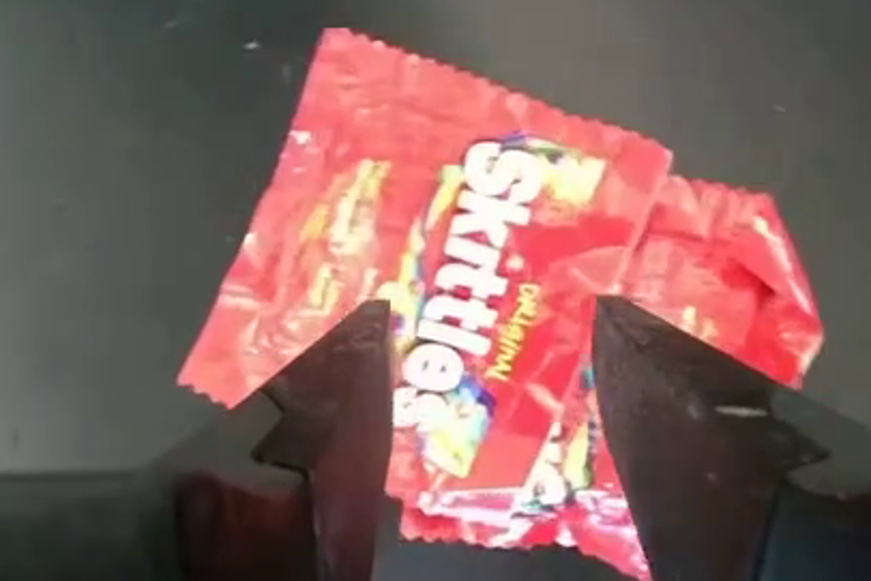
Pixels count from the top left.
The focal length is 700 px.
What left-right shift would put the TCP in line with the red candy packet at pixel 717,277 in millimetres?
Answer: right by 46 millimetres
how far forward along the tool axis is the red candy packet at pixel 717,277 relative to the finger tips
Answer in millimetres.
Answer: 24 millimetres
